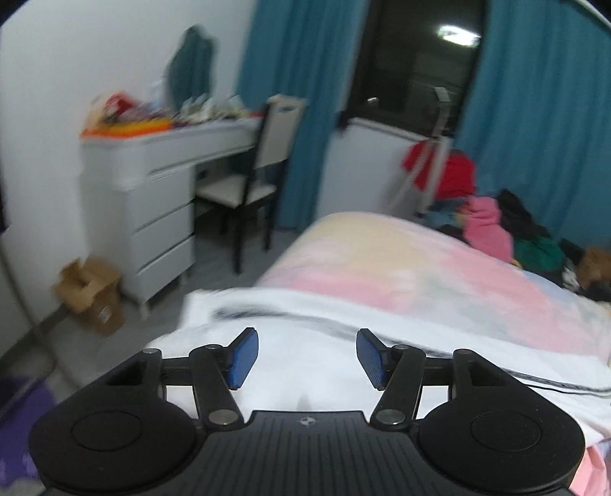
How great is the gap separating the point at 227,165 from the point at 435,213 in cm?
144.3

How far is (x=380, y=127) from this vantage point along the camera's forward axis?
1.72 meters

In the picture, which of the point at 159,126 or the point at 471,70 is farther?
the point at 471,70

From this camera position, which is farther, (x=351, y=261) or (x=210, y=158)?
(x=210, y=158)

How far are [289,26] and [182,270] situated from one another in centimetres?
175.0

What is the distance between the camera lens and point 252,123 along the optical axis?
4.724ft

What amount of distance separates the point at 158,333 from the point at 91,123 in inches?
39.42

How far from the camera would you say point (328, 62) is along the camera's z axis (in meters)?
1.51

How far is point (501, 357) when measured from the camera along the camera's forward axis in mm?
436

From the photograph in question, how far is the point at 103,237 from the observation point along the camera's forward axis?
97.2cm

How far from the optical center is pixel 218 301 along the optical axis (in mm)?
406

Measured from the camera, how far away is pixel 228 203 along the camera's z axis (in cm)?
138.5

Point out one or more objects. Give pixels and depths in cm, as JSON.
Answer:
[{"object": "bed", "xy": [401, 263], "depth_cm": 64.8}]

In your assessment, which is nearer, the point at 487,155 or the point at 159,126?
the point at 159,126

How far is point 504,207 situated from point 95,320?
7.441 ft

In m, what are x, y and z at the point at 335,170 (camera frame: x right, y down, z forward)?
(0.190, -0.691, 1.963)

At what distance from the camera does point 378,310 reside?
468mm

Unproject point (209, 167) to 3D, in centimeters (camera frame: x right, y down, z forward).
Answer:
(-68.8, -68.4, 179.7)
